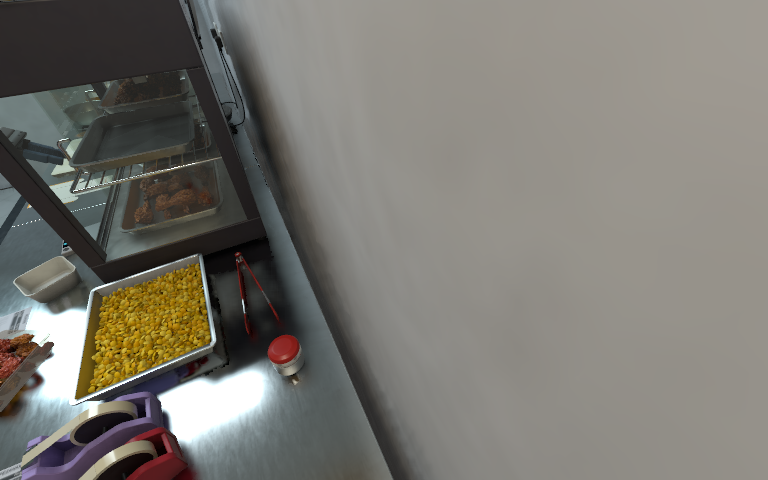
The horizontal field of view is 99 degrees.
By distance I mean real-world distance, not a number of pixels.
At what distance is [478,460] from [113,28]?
84.1 cm

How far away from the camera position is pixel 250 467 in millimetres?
546

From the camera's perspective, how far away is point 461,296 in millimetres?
191

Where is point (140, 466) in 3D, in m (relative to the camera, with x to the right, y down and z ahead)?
(-0.367, 0.341, 0.493)

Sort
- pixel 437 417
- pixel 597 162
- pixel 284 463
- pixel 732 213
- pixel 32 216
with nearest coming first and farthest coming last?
pixel 732 213, pixel 597 162, pixel 437 417, pixel 284 463, pixel 32 216

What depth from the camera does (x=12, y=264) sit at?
0.95m

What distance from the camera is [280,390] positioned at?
64.0 cm

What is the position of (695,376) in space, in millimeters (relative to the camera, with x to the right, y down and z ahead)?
(81, 36, 86)

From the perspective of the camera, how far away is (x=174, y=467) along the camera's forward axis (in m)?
0.53

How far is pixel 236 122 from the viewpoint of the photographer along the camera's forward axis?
66.12 inches

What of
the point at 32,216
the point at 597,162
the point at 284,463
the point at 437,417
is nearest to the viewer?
the point at 597,162

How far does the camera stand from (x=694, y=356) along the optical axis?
0.276 feet

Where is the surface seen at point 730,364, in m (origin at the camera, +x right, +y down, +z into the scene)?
(0.082, 0.029, 0.077)

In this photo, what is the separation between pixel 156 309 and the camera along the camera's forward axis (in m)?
0.76

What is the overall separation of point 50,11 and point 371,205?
26.84 inches

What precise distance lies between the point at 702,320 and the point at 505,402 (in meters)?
0.13

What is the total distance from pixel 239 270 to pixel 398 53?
816 millimetres

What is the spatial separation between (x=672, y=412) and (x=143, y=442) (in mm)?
672

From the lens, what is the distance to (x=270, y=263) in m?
0.90

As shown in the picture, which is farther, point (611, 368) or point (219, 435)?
point (219, 435)

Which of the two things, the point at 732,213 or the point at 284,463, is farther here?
the point at 284,463

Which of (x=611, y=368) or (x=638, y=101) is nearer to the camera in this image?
(x=638, y=101)

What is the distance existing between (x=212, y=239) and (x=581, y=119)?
96.8 cm
